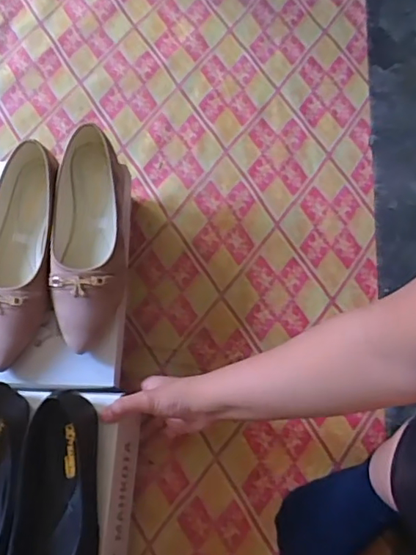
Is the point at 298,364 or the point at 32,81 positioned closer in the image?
the point at 298,364

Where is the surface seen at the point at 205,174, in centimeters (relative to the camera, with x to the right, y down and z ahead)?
(-0.5, -14.9, 80.5)

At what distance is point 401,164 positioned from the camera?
81.7 cm

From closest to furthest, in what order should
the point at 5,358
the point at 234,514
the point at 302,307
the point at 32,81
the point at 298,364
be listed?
the point at 298,364, the point at 5,358, the point at 234,514, the point at 302,307, the point at 32,81

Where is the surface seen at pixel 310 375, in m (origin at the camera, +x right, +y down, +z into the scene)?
(0.089, 0.085, 0.486)

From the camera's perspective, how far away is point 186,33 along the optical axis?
876 mm

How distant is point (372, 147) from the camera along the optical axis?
825 millimetres

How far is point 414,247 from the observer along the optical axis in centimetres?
77.7

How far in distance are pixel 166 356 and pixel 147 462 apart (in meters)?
0.13

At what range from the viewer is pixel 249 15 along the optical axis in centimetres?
89.1

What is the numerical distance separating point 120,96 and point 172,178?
156mm

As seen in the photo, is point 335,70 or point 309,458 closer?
point 309,458

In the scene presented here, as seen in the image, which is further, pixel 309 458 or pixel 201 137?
pixel 201 137

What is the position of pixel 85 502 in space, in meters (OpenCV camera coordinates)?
(-0.122, 0.224, 0.541)

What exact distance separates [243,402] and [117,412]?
13.5 centimetres

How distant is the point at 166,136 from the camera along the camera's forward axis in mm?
820

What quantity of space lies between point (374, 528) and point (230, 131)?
1.830 feet

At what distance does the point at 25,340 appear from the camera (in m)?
0.59

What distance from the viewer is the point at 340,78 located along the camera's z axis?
865mm

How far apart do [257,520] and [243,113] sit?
22.44 inches

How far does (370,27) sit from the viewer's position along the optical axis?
892 millimetres

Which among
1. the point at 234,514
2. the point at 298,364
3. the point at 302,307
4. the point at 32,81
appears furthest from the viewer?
the point at 32,81

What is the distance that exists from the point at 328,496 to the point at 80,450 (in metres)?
0.28
